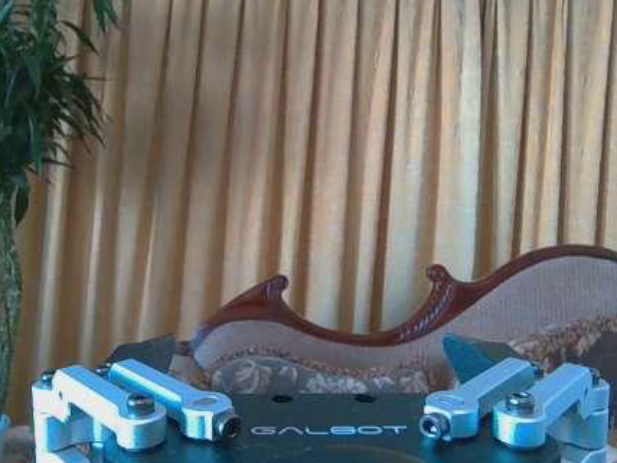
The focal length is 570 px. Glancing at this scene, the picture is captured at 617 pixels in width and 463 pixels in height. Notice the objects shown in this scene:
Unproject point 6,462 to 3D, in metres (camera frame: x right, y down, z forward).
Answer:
(-1.222, 0.934, 2.258)

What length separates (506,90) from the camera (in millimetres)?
2595

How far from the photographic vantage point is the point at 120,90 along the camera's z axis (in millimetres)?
2541

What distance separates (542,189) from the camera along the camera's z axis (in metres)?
2.62

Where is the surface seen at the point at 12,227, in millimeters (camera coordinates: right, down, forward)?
(-1042, -15, 1947)

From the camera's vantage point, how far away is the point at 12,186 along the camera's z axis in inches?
74.26

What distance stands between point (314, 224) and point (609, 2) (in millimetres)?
1698

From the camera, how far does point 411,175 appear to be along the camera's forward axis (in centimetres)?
255.5

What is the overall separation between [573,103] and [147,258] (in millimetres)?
2070

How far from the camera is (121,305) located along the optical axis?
8.401 ft

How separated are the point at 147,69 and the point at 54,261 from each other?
96.9 centimetres

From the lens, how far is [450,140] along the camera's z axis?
2.56 m

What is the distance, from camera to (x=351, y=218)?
101.03 inches

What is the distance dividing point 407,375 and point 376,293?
2.582 ft

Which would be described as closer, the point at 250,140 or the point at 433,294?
the point at 433,294

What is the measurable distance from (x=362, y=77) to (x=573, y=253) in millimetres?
1162

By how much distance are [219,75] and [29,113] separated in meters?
0.98

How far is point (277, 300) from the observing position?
2.03m

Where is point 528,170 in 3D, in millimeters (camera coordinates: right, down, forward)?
(999, -277, 2621)

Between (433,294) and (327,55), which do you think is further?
(327,55)
